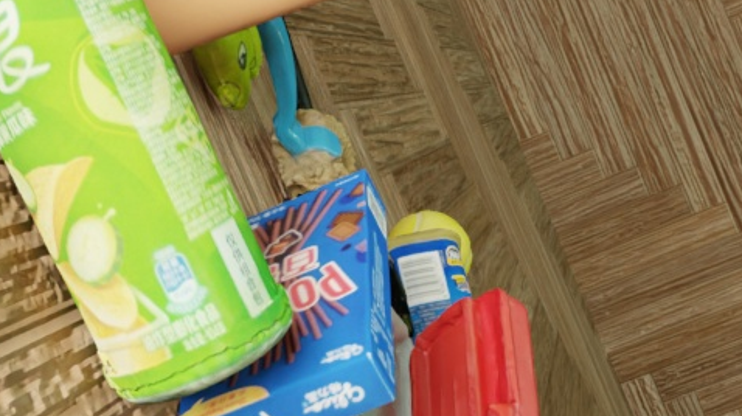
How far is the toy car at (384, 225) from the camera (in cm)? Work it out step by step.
Edge pixels: (272, 232), (411, 335)
Real size ≈ 9.9 cm
Size in pixels = √((411 − 272)² + (335 − 232)²) = 173 px
Focal length ≈ 1420 px
Distance from the camera = focal length × real size ÷ size in pixels = 1420 × 9.9 ÷ 173 = 81.3 cm
